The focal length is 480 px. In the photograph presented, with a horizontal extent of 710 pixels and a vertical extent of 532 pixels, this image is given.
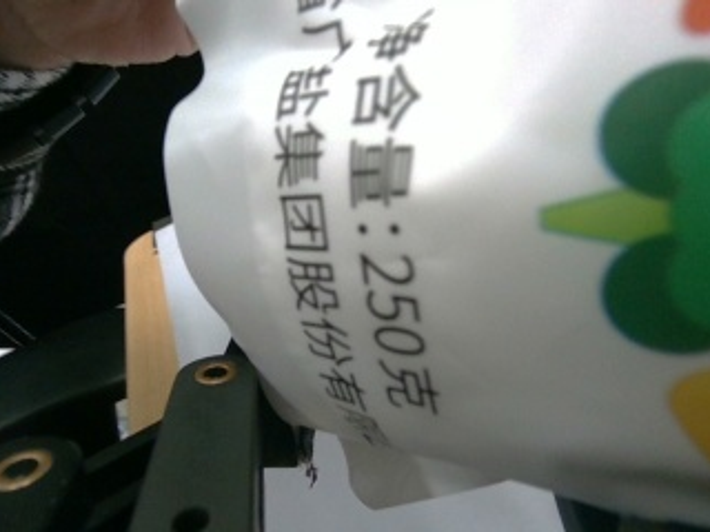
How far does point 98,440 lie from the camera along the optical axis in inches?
12.82

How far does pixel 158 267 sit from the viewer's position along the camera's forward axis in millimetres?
355

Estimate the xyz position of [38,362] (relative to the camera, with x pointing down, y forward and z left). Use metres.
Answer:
(0.069, 0.339, 0.227)

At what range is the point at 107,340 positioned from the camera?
1.112 feet

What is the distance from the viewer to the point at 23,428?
0.309 meters

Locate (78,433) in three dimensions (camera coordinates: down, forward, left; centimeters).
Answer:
(11.3, 31.9, 18.7)

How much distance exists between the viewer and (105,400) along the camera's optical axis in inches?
12.38

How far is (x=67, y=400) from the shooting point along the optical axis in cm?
31.1

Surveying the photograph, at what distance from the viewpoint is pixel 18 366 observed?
1.120 ft

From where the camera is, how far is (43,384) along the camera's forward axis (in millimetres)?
323

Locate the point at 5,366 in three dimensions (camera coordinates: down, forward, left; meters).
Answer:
(0.074, 0.345, 0.256)

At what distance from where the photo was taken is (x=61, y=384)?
31.9 centimetres
